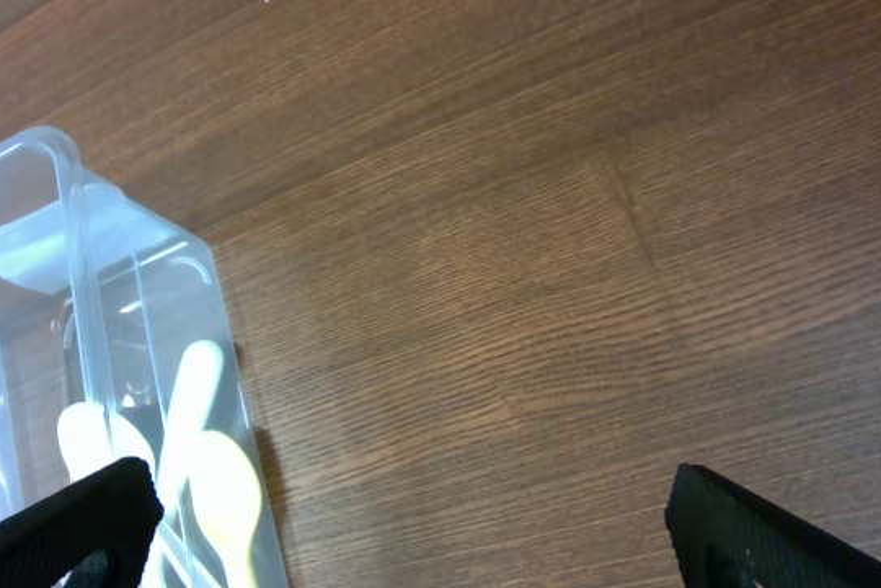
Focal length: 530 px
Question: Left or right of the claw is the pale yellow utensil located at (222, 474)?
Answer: left

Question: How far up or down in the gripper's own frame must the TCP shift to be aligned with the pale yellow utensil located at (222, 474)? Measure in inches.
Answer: down 4.2

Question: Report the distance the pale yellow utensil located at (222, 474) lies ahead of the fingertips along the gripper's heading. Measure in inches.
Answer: 4.5

